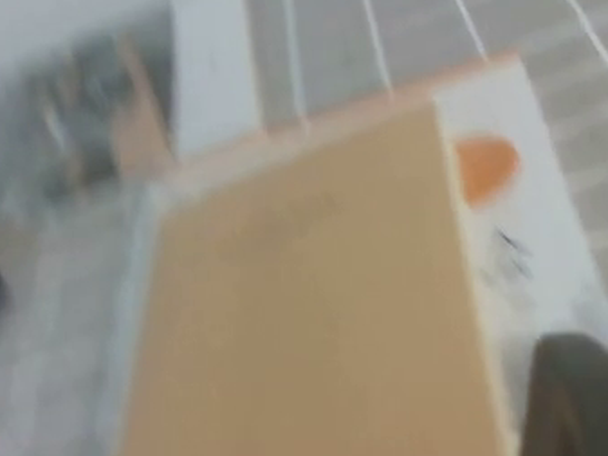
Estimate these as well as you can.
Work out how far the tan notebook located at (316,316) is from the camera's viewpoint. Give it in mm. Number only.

390

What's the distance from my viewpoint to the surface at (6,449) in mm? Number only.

452

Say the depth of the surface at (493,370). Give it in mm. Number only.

343

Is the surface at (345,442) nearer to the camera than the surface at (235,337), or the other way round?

surface at (345,442)

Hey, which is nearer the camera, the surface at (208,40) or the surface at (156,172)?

surface at (156,172)

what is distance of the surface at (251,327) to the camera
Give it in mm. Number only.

400

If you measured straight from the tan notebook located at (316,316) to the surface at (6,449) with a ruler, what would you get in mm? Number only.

157

